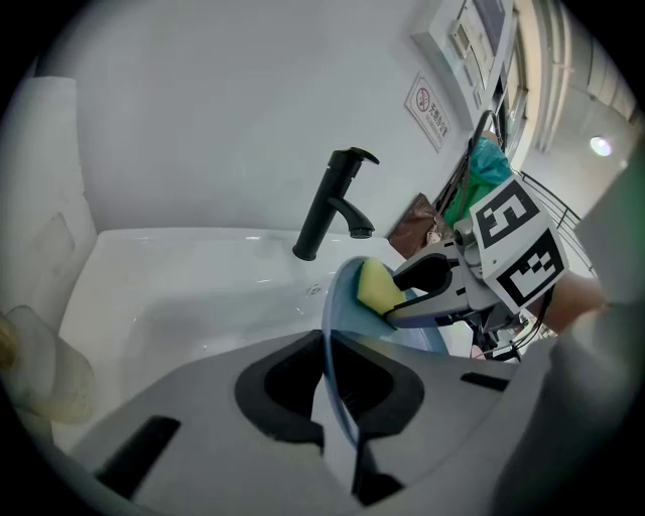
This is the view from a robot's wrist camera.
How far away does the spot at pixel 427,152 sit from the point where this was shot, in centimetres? Approx. 36.9 centimetres
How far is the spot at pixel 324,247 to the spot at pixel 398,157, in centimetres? Approx. 31.6 centimetres
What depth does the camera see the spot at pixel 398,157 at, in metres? Approx. 0.339 metres
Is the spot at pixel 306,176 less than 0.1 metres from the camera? No
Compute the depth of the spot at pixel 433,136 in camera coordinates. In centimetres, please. Approx. 33.5 centimetres
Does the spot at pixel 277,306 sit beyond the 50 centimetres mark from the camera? No
